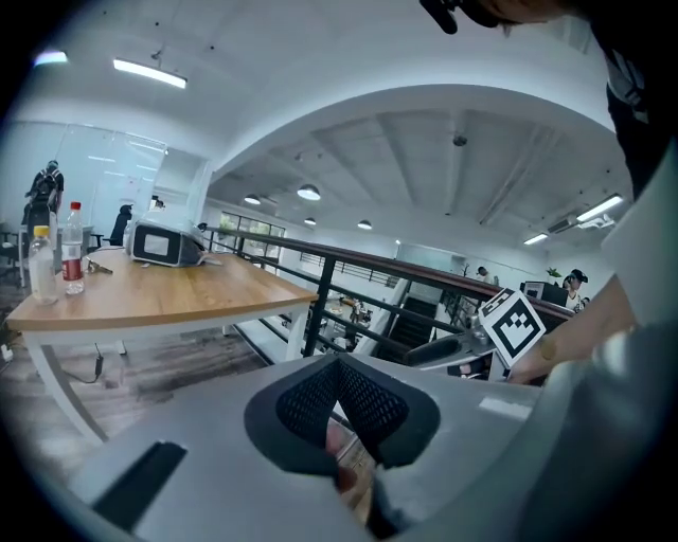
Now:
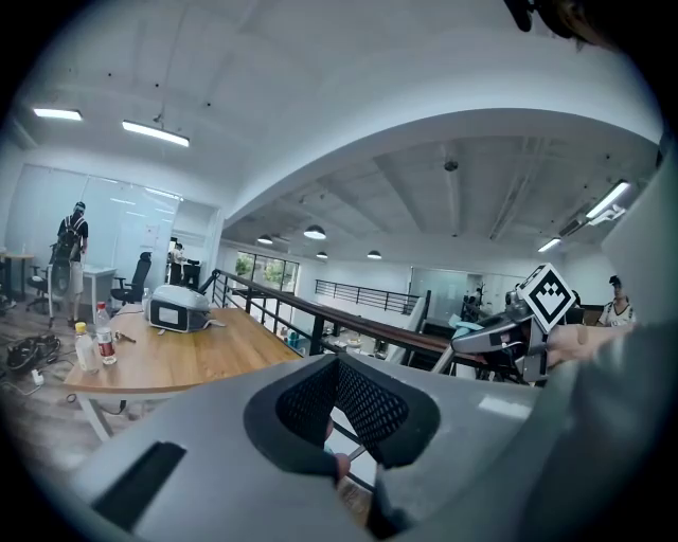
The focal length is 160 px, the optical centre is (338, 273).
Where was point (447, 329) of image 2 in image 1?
[428, 304]
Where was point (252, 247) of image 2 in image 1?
[237, 207]
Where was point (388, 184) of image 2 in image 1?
[389, 152]
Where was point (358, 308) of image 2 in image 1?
[343, 278]
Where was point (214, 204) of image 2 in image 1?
[203, 155]
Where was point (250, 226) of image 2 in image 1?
[237, 184]
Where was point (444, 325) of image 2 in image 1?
[425, 300]
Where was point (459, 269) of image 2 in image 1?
[445, 249]
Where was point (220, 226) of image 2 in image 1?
[207, 179]
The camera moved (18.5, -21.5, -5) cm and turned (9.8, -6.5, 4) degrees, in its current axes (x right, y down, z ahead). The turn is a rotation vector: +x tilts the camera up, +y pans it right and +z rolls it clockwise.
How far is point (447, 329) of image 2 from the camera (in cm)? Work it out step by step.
Same point in image 1: (428, 304)
Lens distortion: too large to triangulate
Estimated depth ≈ 477.7 cm
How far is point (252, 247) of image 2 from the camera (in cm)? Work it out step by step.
Same point in image 1: (237, 207)
Lens distortion: too large to triangulate
Estimated depth ≈ 588.0 cm
